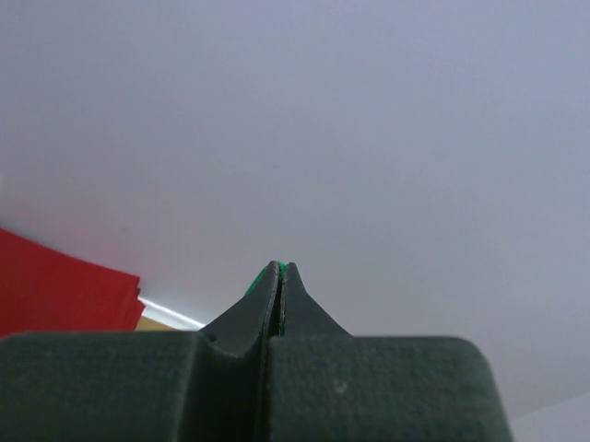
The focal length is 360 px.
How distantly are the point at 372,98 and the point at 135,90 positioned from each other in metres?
0.281

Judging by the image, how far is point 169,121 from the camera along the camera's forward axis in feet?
1.477

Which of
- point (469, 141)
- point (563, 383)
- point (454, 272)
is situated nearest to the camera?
point (469, 141)

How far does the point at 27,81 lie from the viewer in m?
0.427

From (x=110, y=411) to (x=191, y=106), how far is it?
0.453 meters

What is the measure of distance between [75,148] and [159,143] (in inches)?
4.66

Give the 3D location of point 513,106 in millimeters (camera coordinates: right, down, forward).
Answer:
(251, -138, 415)

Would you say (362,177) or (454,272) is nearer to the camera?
(362,177)

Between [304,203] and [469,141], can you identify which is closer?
[469,141]

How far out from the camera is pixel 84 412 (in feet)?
0.096

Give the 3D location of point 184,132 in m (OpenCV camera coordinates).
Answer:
(-0.143, -0.119, 0.458)

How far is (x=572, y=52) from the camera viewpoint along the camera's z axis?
377 mm

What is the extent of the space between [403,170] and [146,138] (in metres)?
0.339

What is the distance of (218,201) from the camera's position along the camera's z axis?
0.522 meters

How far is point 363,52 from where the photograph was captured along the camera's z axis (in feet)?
1.281

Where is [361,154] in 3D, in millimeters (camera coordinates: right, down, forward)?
(83, -92, 465)

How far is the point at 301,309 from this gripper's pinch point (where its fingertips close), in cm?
5.6

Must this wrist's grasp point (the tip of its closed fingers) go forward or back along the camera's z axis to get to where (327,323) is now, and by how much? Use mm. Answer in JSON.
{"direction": "back", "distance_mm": 64}

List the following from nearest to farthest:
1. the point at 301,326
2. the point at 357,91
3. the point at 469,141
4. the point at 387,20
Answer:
the point at 301,326 < the point at 387,20 < the point at 357,91 < the point at 469,141

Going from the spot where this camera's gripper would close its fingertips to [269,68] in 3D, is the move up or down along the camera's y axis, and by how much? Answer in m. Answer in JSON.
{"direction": "up", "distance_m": 0.196}

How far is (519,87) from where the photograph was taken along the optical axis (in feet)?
1.318

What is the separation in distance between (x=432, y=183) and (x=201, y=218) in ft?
1.099

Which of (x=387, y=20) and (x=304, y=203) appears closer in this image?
(x=387, y=20)

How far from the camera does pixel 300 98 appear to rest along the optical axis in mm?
425

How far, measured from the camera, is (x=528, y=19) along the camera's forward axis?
361mm

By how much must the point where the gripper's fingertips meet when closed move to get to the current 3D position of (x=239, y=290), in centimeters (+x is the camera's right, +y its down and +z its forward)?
(-9.6, 9.6, 48.5)

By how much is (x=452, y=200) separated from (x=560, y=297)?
0.998 feet
